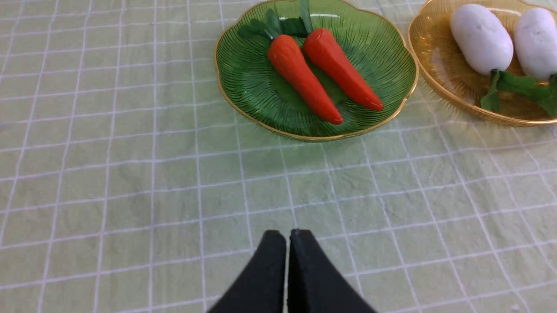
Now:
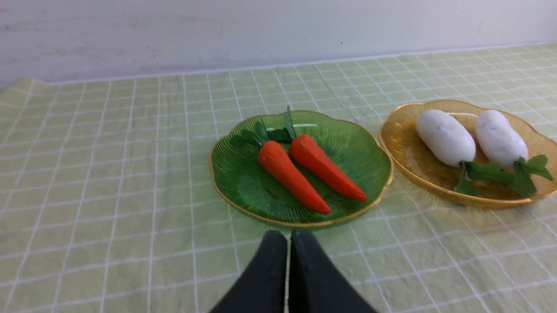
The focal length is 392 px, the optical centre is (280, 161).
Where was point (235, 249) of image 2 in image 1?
[239, 156]
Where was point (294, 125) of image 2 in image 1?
[311, 15]
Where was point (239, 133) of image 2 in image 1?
[248, 22]
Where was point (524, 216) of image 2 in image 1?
[544, 135]
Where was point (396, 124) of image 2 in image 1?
[427, 18]
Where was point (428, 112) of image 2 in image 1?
[469, 6]
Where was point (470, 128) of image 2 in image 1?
[508, 29]
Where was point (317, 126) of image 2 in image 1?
[337, 16]
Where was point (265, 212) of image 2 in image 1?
[272, 118]
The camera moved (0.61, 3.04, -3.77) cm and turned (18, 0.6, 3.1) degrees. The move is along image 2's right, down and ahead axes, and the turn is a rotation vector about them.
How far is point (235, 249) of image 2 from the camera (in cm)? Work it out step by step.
In image 1: (239, 156)
Lens distortion: small
Corrected for the turn = (239, 156) rotated by (-18, -0.6, -3.1) degrees = (236, 285)
Parallax in y = 285 − 249 = 36 px
Pixels from centre = 285 − 161 = 124 px
Depth = (focal length × move down − pixels from centre × move ahead) / parallax = (392 × 3.04 − 124 × (-3.77)) / 36 = (1191.68 − (-467.48)) / 36 = 1659.16 / 36 = 46.1 cm
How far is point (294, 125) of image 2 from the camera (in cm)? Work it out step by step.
In image 1: (311, 15)
Lens distortion: small
Corrected for the turn = (311, 15) rotated by (-18, -0.6, -3.1) degrees = (301, 143)
Parallax in y = 143 − 125 = 18 px
Pixels from centre = 143 − 161 = -18 px
Depth = (focal length × move down − pixels from centre × move ahead) / parallax = (392 × 3.04 − (-18) × (-3.77)) / 18 = (1191.68 − 67.86) / 18 = 1123.82 / 18 = 62.4 cm
